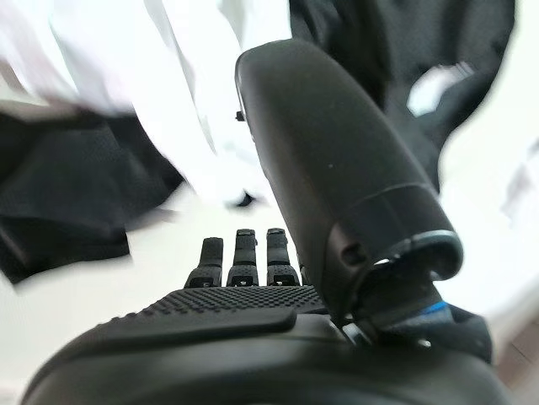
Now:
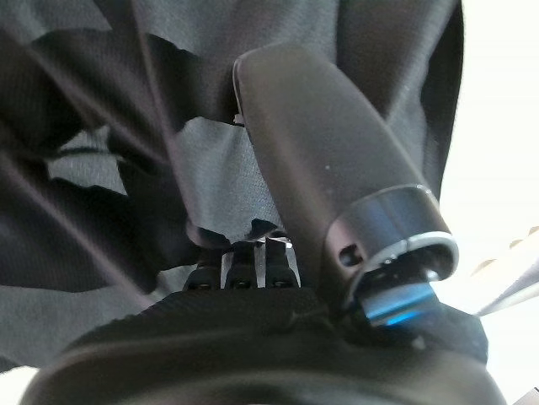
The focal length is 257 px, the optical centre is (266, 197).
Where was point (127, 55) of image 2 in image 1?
out of view
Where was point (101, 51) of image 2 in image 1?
out of view
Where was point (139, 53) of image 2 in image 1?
out of view
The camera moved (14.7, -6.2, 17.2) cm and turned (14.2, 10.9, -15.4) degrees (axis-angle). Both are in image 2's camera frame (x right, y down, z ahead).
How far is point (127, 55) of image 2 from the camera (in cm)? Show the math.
Match in image 1: out of view, so can't triangulate
Depth ~ 10.0 cm
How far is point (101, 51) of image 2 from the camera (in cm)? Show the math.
Match in image 1: out of view, so can't triangulate
Depth ~ 9.9 cm
